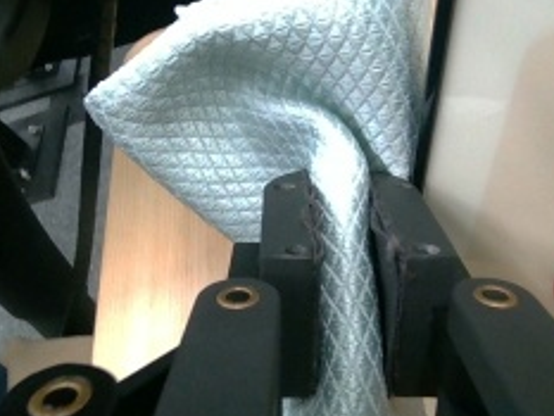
[INFO] measured depth of point (x=307, y=22) (m): 0.087
[INFO] the pale blue cloth at (x=291, y=79) camera distance (m): 0.093
[INFO] line length point (x=315, y=55) to the pale blue cloth at (x=291, y=79) (m): 0.006
[INFO] which farther point (x=250, y=188) vs point (x=360, y=350): point (x=250, y=188)
